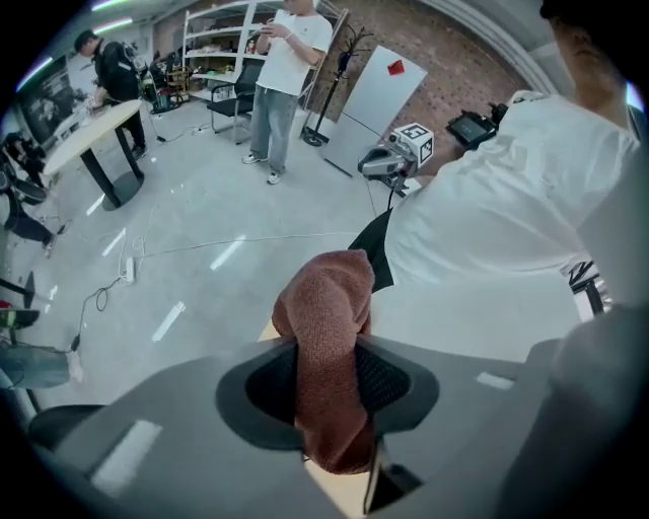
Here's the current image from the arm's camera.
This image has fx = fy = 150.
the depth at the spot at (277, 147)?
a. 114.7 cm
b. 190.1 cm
a
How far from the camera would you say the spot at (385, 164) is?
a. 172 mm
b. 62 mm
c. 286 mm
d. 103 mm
c
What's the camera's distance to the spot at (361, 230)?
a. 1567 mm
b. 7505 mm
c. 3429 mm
a
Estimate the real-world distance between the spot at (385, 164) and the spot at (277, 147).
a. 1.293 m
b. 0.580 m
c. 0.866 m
a
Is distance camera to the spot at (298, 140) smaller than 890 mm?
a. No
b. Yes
a
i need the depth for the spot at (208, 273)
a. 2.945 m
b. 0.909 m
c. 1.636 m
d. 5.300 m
b
